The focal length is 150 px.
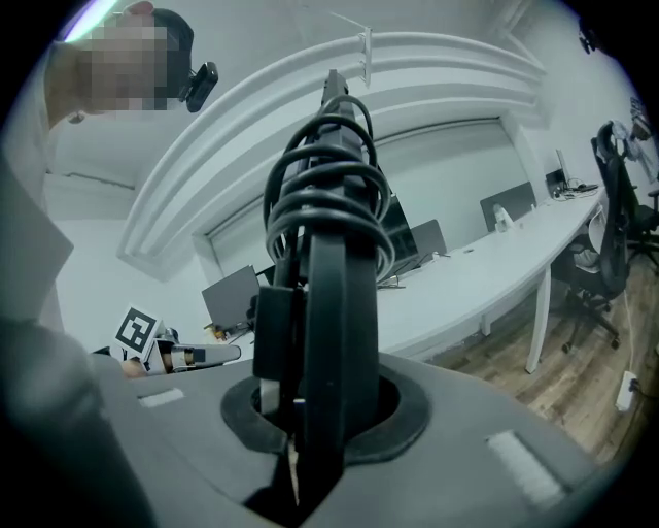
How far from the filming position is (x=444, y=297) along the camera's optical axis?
508 millimetres

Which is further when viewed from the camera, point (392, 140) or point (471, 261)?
point (392, 140)

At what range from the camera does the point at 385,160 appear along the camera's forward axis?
1.101 metres

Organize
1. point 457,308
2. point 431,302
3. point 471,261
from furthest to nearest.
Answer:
point 471,261 > point 431,302 > point 457,308

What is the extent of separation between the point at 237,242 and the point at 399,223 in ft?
4.531

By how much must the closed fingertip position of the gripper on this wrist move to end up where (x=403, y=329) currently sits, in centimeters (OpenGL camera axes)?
(24.5, -15.3, -35.4)

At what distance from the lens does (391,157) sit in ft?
3.570

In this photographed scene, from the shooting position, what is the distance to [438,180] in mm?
1052

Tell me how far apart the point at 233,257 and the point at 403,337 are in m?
1.541

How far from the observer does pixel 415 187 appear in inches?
43.08

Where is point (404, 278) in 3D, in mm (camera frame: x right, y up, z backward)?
(439, -75, -871)

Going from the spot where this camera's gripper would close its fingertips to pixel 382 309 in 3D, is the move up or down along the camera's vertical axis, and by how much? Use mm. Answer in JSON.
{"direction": "down", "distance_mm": 138}

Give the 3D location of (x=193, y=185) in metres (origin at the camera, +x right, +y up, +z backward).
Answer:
(-1.105, 0.654, -0.931)

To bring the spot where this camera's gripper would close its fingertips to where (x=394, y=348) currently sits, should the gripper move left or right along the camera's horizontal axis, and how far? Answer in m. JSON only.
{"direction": "right", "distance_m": 0.197}

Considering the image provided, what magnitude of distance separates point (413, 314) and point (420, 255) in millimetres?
531

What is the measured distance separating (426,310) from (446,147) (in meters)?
1.473

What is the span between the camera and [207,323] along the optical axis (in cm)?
125.4

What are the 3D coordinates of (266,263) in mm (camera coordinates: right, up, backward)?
(-575, 25, -1342)

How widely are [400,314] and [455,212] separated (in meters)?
1.122

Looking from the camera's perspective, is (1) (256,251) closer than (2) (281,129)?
No

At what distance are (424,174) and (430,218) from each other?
370mm

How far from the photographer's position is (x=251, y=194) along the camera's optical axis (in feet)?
3.809

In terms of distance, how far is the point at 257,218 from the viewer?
4.259 feet

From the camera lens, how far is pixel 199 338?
1.281m

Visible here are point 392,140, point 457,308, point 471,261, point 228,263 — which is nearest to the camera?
point 457,308

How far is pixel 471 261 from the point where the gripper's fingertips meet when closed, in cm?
92.0

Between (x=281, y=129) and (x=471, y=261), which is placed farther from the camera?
(x=281, y=129)
